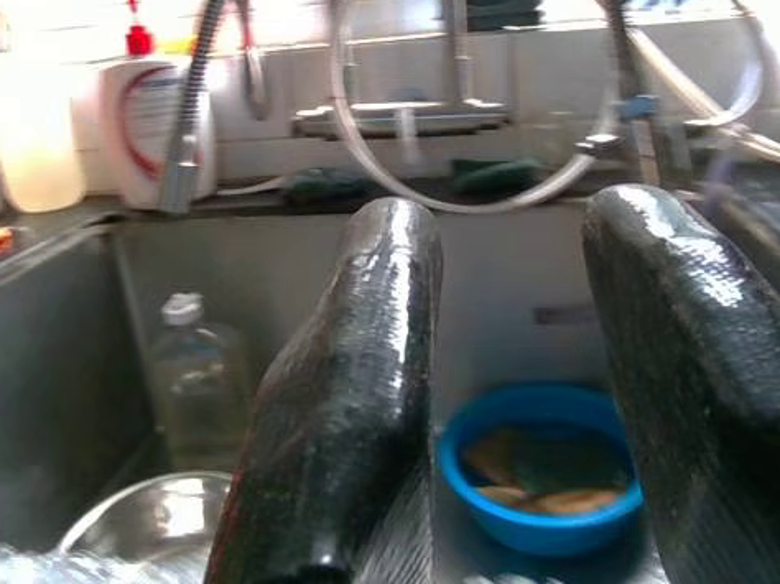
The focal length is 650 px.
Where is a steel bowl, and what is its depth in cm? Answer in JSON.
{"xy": [160, 520], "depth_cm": 45.8}
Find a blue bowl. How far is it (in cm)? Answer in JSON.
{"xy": [533, 405], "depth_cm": 54.3}
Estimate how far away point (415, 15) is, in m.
0.563
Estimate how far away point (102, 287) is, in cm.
55.2
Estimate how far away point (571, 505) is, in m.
0.451
